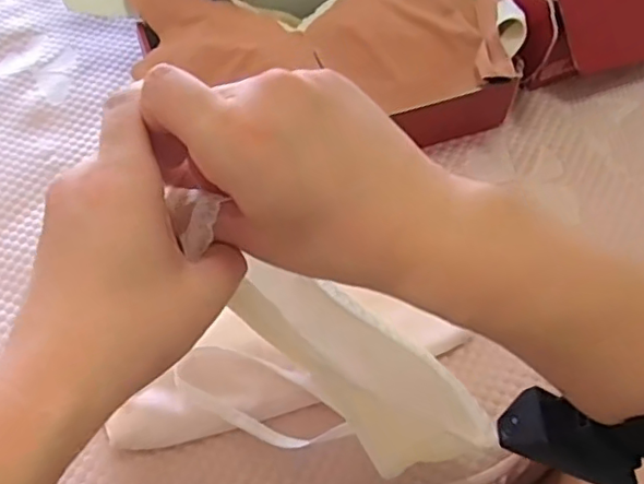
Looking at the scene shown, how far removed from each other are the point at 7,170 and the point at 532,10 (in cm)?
56.8

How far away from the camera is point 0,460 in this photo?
0.205m

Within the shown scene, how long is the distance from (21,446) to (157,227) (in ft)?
0.327

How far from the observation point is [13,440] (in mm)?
208

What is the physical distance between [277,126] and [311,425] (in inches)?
12.42

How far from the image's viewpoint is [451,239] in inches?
9.91

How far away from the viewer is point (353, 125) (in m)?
0.263

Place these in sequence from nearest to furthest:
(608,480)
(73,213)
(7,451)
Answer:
(7,451)
(73,213)
(608,480)

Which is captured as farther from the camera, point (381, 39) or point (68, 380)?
point (381, 39)

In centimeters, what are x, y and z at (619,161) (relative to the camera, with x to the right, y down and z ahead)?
(29.9, -7.9, 67.1)

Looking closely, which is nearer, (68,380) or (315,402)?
(68,380)

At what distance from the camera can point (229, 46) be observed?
618 millimetres

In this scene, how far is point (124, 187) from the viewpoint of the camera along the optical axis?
0.835 ft

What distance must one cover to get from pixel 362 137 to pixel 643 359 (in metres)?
0.144

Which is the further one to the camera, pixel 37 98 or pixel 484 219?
pixel 37 98

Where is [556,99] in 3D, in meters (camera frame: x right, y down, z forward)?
(0.254, -0.153, 0.727)

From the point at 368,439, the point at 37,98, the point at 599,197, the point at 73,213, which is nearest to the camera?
the point at 73,213

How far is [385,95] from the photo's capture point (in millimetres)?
631

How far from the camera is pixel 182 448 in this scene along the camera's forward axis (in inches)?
18.70

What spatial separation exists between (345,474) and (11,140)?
1.664 feet

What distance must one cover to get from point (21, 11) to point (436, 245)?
2.534 ft

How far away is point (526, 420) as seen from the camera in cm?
31.5

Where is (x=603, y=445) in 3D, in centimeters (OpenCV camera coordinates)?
(13.1, 9.6, 30.0)
